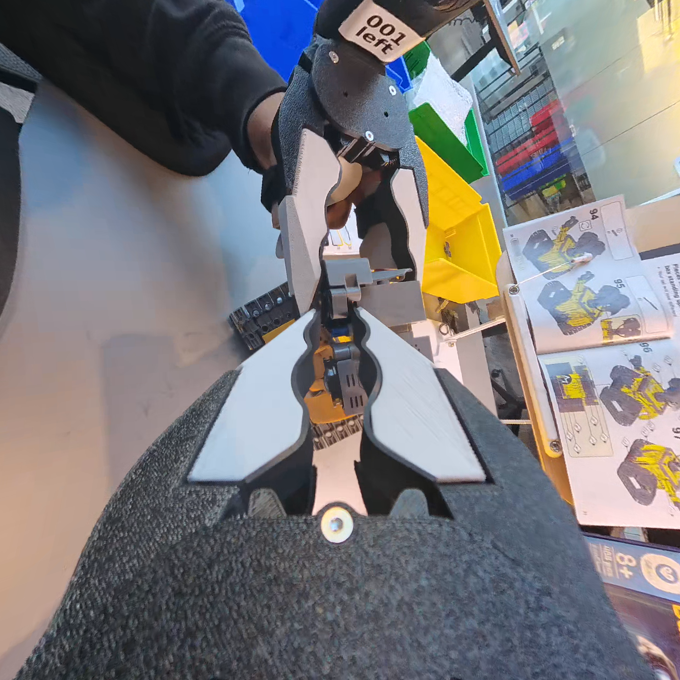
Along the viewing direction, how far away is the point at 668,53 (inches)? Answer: 119.3 in
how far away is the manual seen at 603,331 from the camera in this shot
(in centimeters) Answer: 32.3 cm
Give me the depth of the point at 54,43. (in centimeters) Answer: 21.7 cm
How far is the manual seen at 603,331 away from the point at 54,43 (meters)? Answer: 0.569 m
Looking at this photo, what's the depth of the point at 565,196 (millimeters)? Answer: 3830 mm
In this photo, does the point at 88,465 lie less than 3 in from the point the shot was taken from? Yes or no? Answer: no
